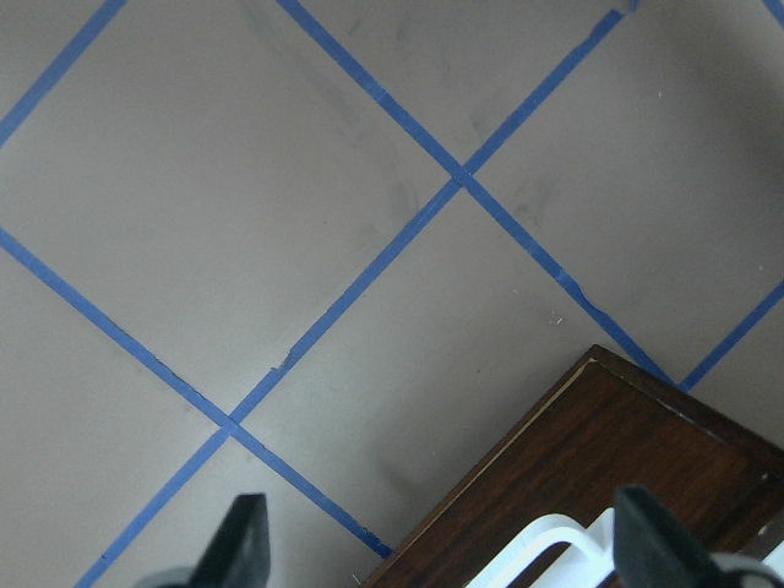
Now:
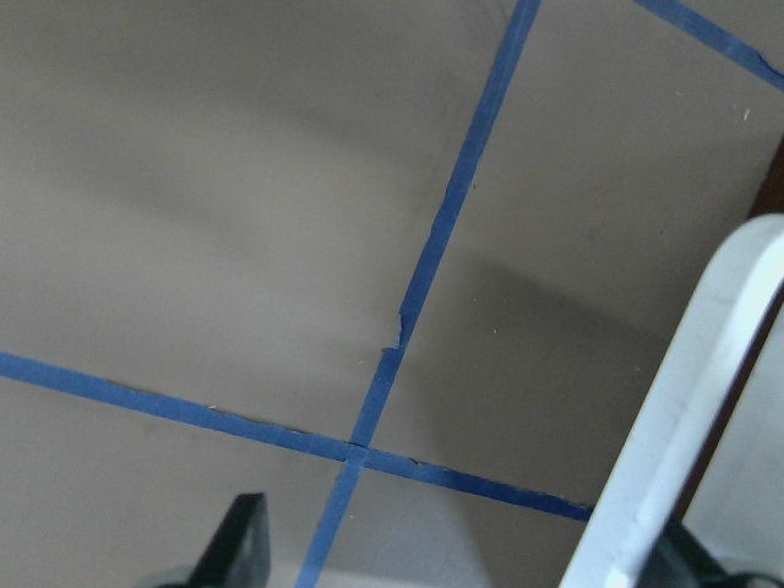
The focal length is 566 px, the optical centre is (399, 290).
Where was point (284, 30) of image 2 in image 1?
[286, 169]
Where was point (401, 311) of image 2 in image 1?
[291, 349]
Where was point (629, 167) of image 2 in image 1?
[468, 322]
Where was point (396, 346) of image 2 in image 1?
[280, 368]
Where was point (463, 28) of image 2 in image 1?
[390, 205]
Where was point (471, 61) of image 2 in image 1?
[387, 224]
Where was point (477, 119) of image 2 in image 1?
[379, 257]
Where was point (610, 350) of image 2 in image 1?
[418, 433]
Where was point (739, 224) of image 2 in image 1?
[534, 389]
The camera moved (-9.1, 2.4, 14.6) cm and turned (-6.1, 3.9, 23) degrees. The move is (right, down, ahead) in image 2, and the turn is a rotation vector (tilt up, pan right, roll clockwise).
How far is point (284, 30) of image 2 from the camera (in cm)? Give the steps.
In image 1: (286, 169)
Lens distortion: small
Corrected for the turn = (286, 169) rotated by (6.1, -3.9, -23) degrees = (190, 168)
Shift in y = 168 - 30 = 138 px
Pixels from centre = 168 - 290 = -122 px
Depth = (focal length * move down - pixels from centre * move ahead) / shift = (566 * 2.4 - (-122) * 14.6) / 138 = (1358.4 - (-1781.2)) / 138 = 3139.6 / 138 = 22.8 cm
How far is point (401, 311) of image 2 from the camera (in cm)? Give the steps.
In image 1: (291, 349)
Lens distortion: small
Corrected for the turn = (291, 349) rotated by (6.1, -3.9, -23) degrees = (273, 336)
Shift in x = 273 - 401 = -128 px
Pixels from centre = 273 - 399 = -126 px
Depth = (focal length * move right - pixels from centre * move ahead) / shift = (566 * (-9.1) - (-126) * 14.6) / (-128) = (-5150.6 - (-1839.6)) / (-128) = -3311 / (-128) = 25.9 cm
